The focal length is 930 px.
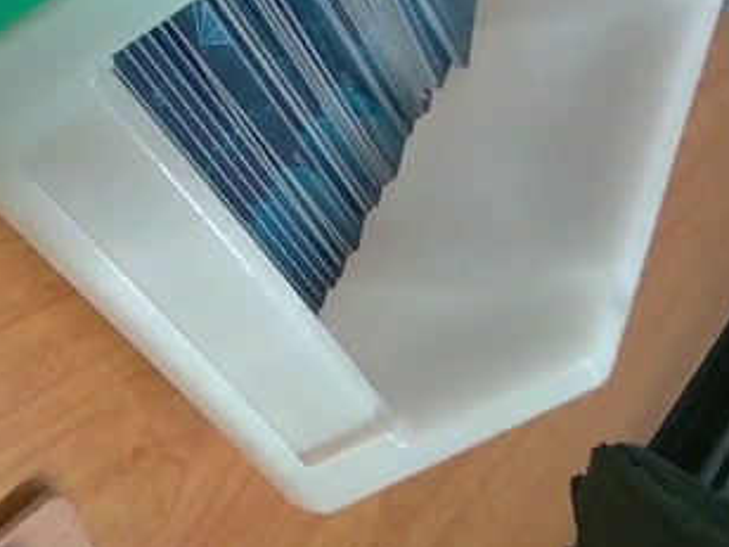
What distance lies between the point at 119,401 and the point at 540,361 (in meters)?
0.084

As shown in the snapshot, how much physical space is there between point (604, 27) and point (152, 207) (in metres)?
0.142

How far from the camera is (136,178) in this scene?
0.461 feet

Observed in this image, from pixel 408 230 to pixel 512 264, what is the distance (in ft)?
0.093

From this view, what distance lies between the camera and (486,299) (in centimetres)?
19.9

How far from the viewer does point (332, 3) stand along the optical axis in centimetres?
21.2

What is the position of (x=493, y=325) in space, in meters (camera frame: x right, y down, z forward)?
(0.025, 0.010, 0.194)

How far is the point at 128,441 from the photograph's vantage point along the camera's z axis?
0.195 m

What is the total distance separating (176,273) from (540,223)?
87mm

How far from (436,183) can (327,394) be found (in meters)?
0.069

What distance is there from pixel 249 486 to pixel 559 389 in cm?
7.9

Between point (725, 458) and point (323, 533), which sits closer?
point (323, 533)

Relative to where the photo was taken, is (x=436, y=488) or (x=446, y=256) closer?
(x=446, y=256)

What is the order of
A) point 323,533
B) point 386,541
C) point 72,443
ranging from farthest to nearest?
point 386,541 > point 323,533 > point 72,443

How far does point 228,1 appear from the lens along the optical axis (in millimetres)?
187

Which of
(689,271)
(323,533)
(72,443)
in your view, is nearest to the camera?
(72,443)

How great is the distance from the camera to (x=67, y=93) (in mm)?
126

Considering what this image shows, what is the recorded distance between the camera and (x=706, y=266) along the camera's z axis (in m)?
0.458

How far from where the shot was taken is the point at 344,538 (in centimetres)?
25.3

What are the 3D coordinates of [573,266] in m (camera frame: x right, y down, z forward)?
(0.041, -0.002, 0.196)

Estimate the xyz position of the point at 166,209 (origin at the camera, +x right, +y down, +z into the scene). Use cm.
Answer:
(-3.2, -1.0, 14.6)

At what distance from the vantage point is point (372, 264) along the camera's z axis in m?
0.218
